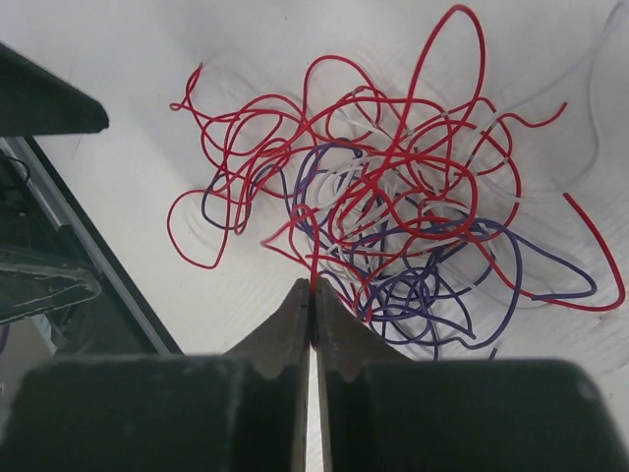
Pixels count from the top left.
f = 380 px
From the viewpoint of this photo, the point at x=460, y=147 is 7 inches away.
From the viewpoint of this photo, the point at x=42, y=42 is 13 inches away.
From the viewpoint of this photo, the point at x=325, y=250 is 9 inches away.
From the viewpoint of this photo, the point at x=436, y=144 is 7 inches away.
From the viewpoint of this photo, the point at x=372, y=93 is 8 inches away.
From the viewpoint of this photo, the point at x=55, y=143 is 14 inches away.
